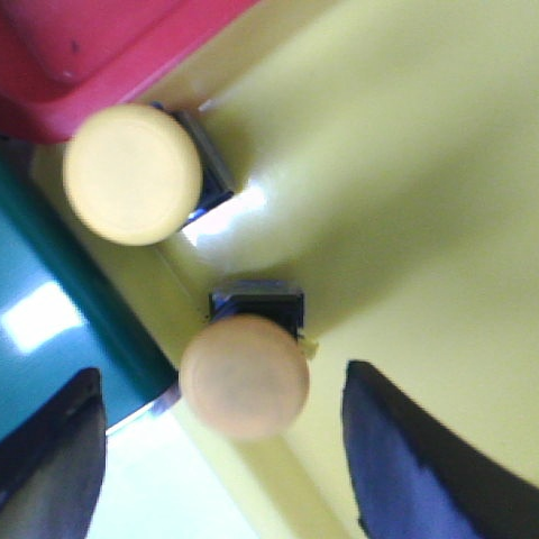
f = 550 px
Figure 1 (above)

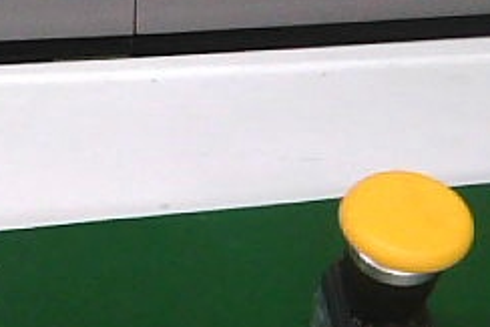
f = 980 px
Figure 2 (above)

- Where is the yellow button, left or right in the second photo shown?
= right
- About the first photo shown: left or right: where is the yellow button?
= left
